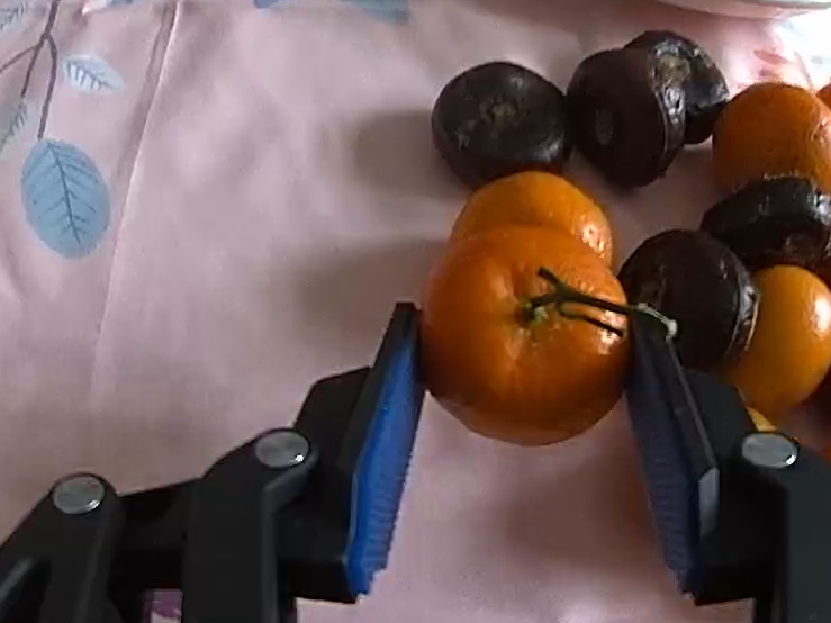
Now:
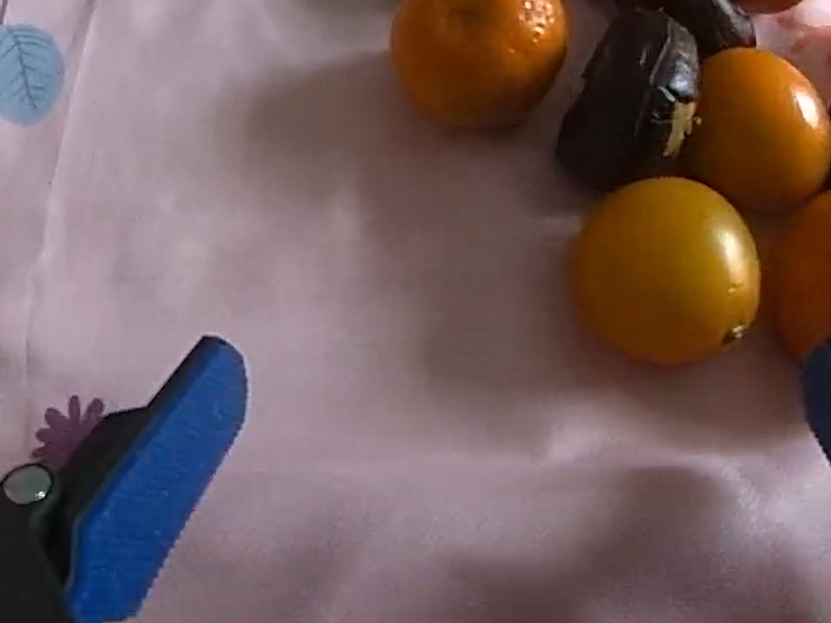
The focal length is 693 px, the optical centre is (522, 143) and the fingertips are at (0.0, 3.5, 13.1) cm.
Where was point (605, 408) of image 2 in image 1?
[616, 592]
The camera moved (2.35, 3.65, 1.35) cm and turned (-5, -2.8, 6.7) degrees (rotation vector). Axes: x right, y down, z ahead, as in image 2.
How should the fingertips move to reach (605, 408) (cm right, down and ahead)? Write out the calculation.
In image 1: (616, 592)
Lens distortion: too large to triangulate
Estimated depth ~ 13.1 cm
Right of the camera ~ 1.7 cm
Down from the camera ~ 5.3 cm
From the fingertips = (right, down, depth) - fingertips = (1.7, 5.3, 13.1) - (0.0, 3.5, 13.1) = (1.7, 1.8, 0.0) cm
If I closed now, would that point be between the fingertips? maybe
